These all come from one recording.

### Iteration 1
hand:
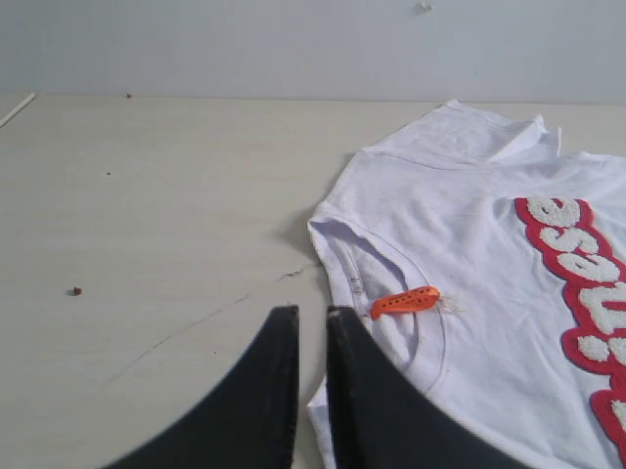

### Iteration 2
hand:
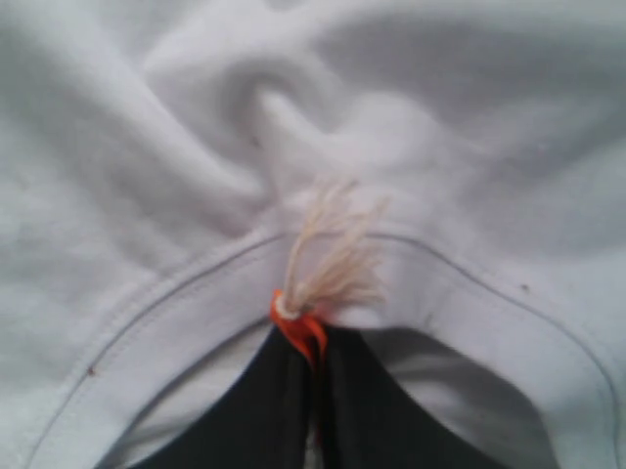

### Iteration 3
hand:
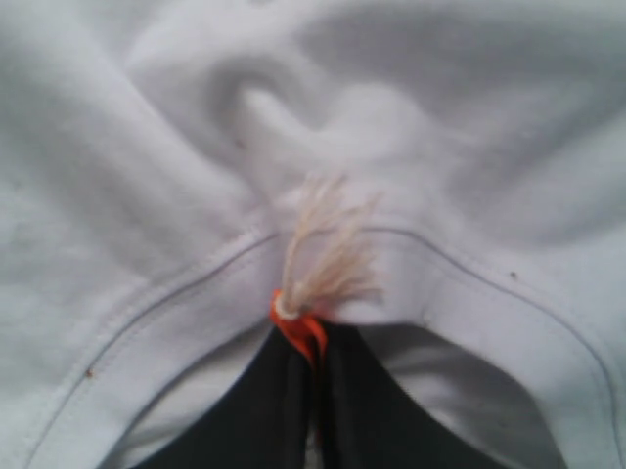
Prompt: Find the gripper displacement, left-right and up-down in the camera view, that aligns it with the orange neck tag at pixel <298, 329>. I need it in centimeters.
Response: Slide 0.4 centimetres to the left and 1.3 centimetres up.

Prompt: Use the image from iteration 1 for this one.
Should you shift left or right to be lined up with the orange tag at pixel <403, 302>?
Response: Hmm, right.

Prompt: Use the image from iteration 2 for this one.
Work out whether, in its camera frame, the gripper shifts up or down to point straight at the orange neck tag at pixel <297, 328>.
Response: Camera frame says up.

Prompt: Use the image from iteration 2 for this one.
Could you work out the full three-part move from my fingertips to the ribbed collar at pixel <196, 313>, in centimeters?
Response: Head 2.9 centimetres to the left, 0.9 centimetres up and 0.2 centimetres back.

